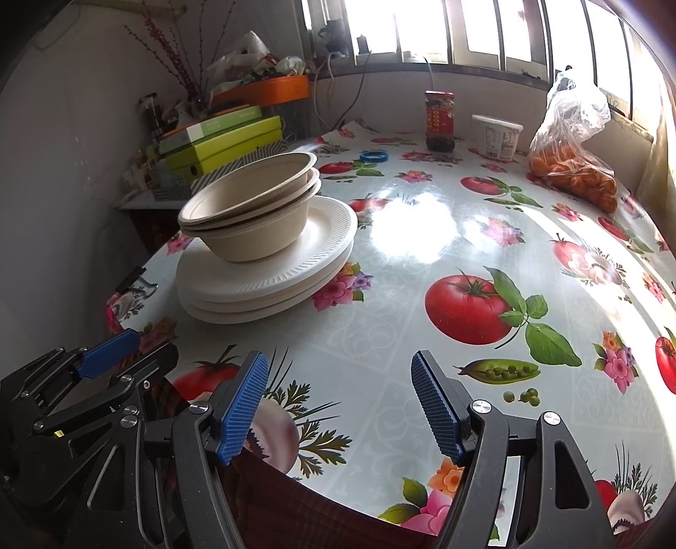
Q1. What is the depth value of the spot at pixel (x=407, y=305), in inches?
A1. 7.1

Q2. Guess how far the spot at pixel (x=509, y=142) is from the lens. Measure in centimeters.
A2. 38.7

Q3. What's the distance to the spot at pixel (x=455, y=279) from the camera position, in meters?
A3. 0.192

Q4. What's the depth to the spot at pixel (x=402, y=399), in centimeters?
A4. 13.0

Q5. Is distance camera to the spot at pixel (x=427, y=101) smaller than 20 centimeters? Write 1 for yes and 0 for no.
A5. 0

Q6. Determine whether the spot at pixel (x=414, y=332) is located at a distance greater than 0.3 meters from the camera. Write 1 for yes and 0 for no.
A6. 0

